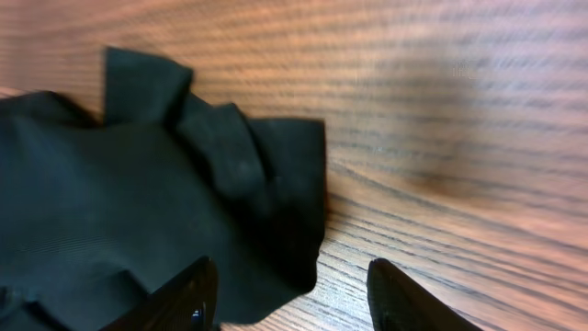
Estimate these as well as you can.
lateral correction for the black cloth at pixel (176, 184): left
the black cloth at pixel (176, 184) along-axis offset from fingertips (centimetres): 5.0
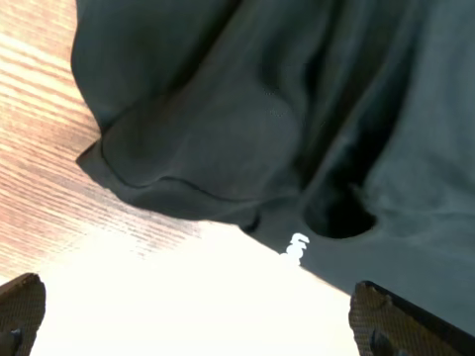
lateral correction for the black cloth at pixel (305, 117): right
the black cloth along-axis offset from fingertips (centimetres): 12.2
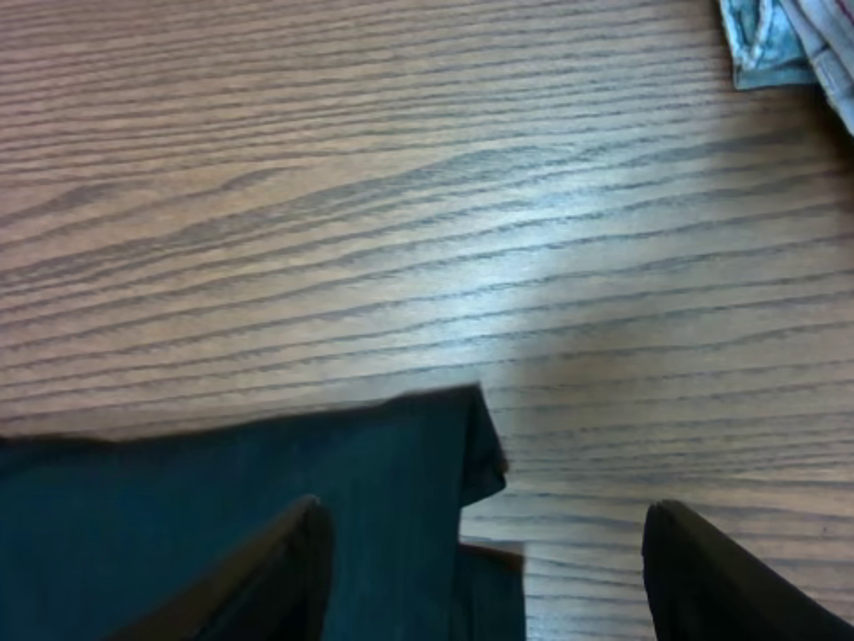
lateral correction for the cloth at pixel (77, 526): left
the cloth at pixel (77, 526) along-axis offset from fingertips (centimetres): 10.5
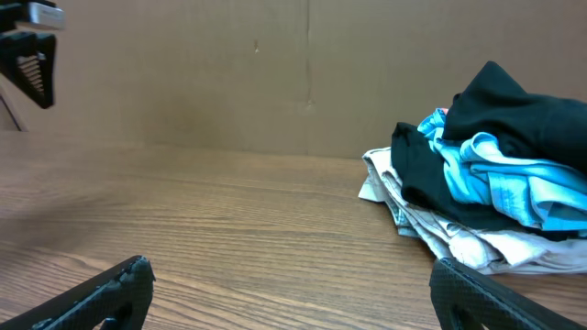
lateral correction for the black cloth at pixel (537, 123): right
the black cloth at pixel (537, 123) along-axis offset from fingertips (centimetres): 21.4
